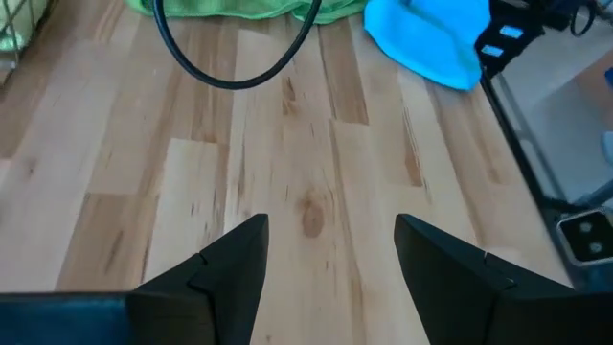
The side of the gripper that the light blue towel at <424, 32> is on is the right.
The remaining forward travel before the fingers are even with the light blue towel at <424, 32> is thirty-three centimetres.
